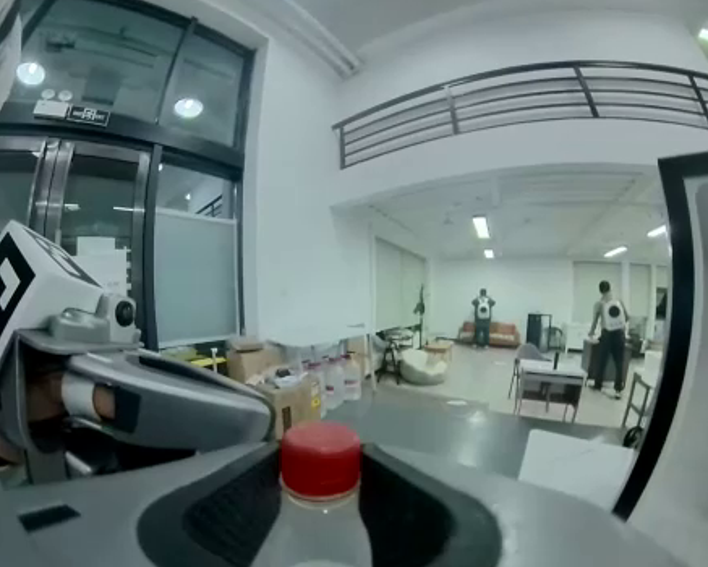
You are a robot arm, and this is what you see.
Query: Find out if the point at (297,182) is farther than 6 feet from the camera
Reply YES or NO.
Result: YES
Query: Find out if the point at (258,329) is farther than 3 feet from the camera
Reply YES or NO.
Result: YES
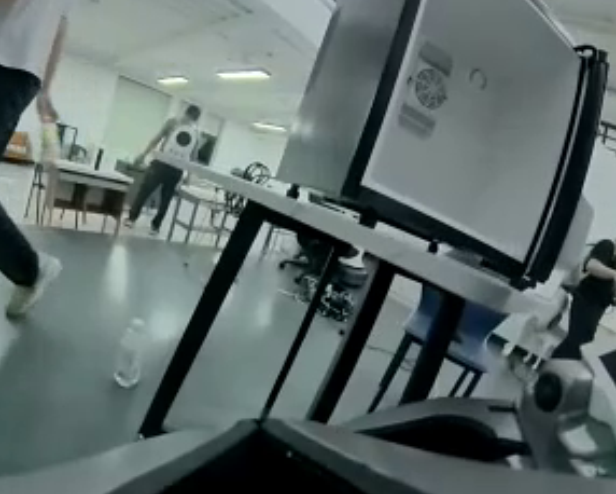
Query: Find out if the black-legged table near (319,225) is farther than 0.7 feet from the camera
Reply YES or NO.
Result: YES
Query: Find out if the point at (85,281) is farther than 9.5 feet from the camera
Reply YES or NO.
Result: NO
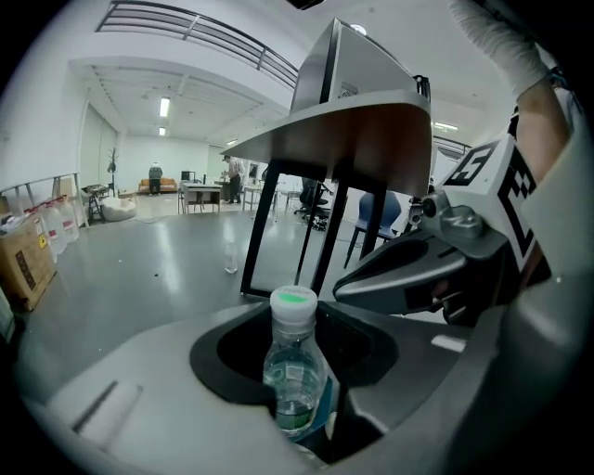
Query: Find out if the point at (388,163) is farther than 1.2 feet from the camera
Reply YES or NO.
Result: NO
Query: Find out if the table near (371,129) is farther than 0.9 feet from the camera
Reply YES or NO.
Result: NO
